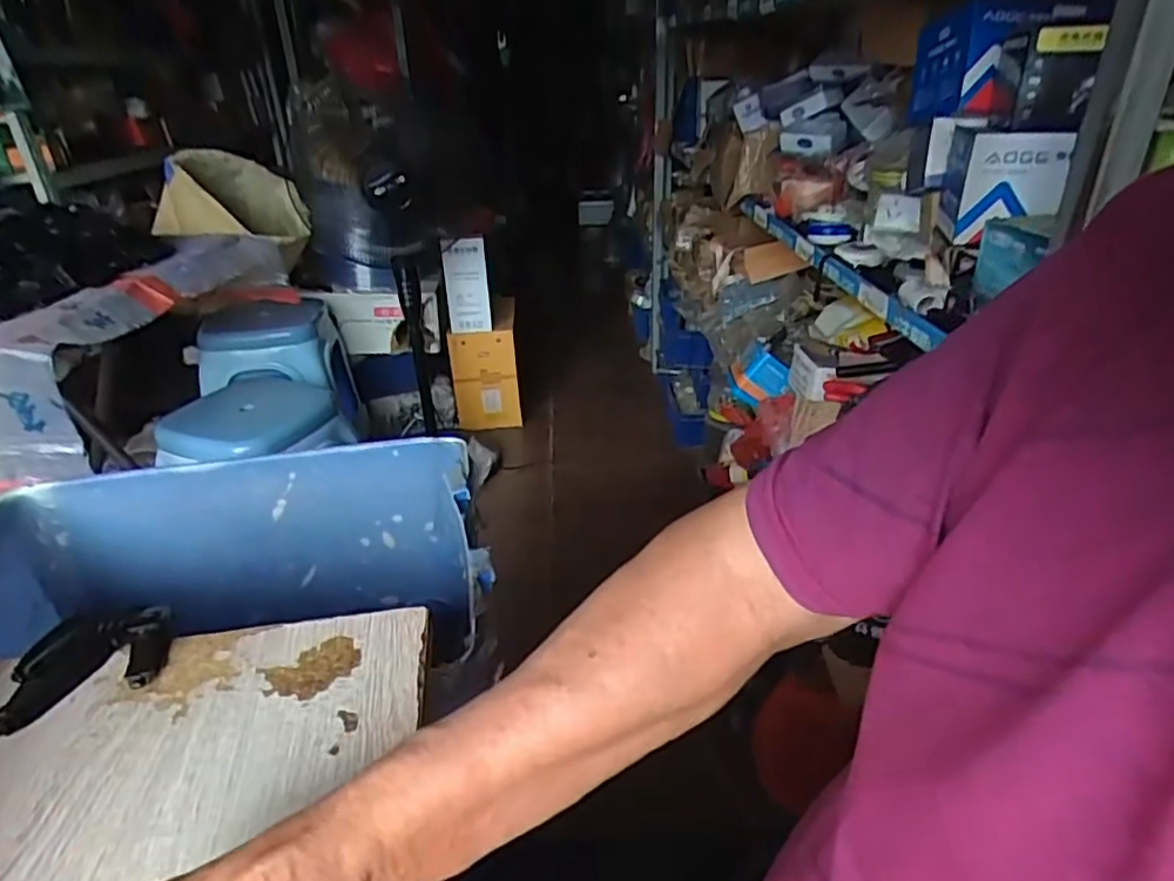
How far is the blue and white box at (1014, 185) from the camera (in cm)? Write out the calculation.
Opposite edges: (942, 185), (1065, 185)
Actual size: about 12.2 cm
Apparent size = 1065 - 942 = 123 px
Focal length: about 700 px
Distance = focal length * actual size / apparent size = 700 * 12.2 / 123 = 69.4 cm
